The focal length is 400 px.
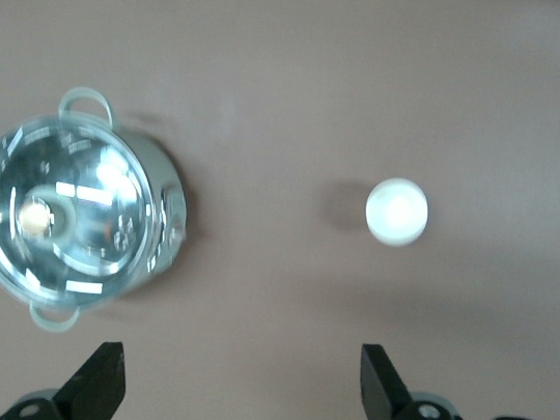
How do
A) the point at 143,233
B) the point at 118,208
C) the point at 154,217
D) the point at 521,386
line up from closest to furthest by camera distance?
the point at 154,217 < the point at 143,233 < the point at 118,208 < the point at 521,386

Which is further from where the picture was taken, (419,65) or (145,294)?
(145,294)

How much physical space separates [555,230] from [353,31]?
41.3 centimetres

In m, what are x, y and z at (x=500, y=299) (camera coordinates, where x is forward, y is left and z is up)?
(0.603, -0.327, -0.133)

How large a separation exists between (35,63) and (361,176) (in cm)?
53.4

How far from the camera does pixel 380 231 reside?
0.533m

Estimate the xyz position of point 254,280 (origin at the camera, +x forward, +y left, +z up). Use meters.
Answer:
(0.620, 0.040, -0.109)

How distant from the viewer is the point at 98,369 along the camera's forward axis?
0.126 meters

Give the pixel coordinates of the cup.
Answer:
(396,212)

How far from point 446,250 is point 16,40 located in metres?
0.736

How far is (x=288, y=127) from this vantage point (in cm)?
60.3

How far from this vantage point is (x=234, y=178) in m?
0.611

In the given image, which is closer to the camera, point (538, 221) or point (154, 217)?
point (154, 217)

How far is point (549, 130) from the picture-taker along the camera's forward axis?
1.917 feet

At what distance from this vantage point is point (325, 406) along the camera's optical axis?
0.627 m

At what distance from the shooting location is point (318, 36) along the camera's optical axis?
0.592 metres

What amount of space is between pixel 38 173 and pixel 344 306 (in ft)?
1.558

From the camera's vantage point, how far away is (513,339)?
1.987ft
